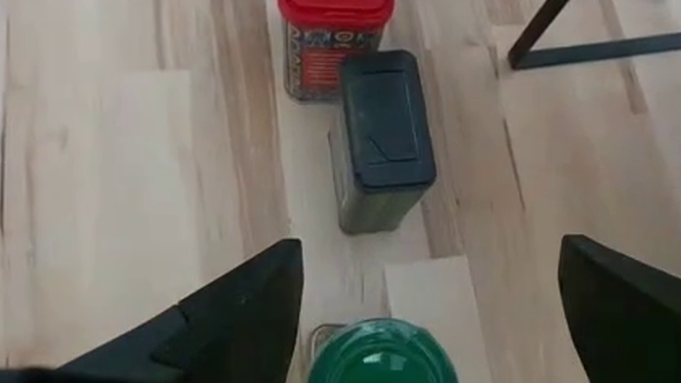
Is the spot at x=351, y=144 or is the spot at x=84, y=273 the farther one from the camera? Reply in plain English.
Seen from the camera, of the spot at x=351, y=144 and the spot at x=84, y=273 the further one is the spot at x=84, y=273.
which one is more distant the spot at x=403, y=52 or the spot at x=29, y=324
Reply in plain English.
Of the spot at x=403, y=52 and the spot at x=29, y=324, the more distant from the viewpoint is the spot at x=29, y=324.
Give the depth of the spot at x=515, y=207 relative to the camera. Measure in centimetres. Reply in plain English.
The picture puts the spot at x=515, y=207 at a depth of 28.2 cm.
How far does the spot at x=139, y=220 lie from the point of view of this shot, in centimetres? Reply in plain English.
The spot at x=139, y=220 sits 26.7 cm from the camera.
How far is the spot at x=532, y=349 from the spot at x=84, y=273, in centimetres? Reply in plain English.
The estimated distance from the spot at x=84, y=273 to the spot at x=532, y=349 is 22.0 cm.
